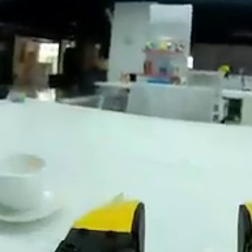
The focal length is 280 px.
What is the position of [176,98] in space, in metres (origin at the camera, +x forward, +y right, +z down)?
(1.332, 0.249, -0.134)

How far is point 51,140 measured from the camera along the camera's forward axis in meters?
0.779

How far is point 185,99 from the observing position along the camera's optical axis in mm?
1311

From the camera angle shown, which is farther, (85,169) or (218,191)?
(85,169)

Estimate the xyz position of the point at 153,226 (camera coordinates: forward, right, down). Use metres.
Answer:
(0.377, 0.033, 0.145)

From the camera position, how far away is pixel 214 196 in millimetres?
468

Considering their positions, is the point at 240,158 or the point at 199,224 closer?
the point at 199,224

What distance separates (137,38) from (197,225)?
5.398 meters

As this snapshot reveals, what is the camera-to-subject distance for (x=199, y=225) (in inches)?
14.76

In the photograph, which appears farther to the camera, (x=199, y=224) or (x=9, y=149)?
(x=9, y=149)

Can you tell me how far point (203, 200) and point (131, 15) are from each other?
5.508 m

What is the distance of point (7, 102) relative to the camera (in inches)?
54.13

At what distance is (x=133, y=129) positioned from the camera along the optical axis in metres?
0.991

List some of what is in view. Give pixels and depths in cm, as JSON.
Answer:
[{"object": "cup", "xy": [12, 180], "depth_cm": 34.0}]

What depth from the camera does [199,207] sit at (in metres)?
0.432

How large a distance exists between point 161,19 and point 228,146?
3877 mm

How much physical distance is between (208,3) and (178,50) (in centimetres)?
163.2

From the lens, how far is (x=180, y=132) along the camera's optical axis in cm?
96.8
